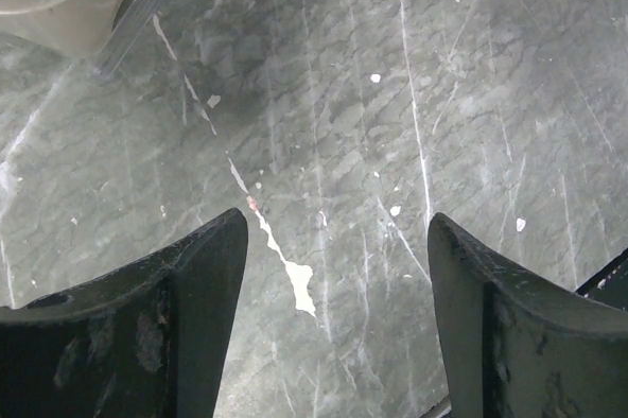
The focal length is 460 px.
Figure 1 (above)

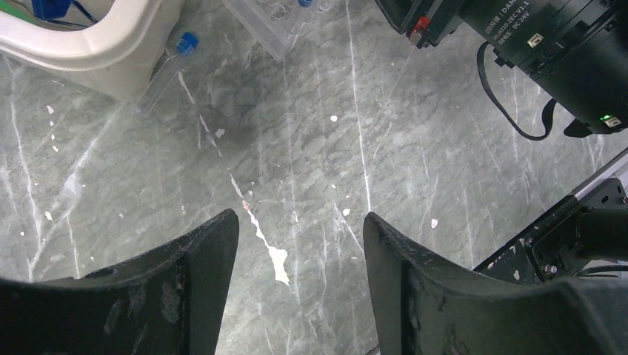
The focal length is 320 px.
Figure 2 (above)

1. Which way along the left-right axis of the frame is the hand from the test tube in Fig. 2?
Right
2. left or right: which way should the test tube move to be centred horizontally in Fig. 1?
Right
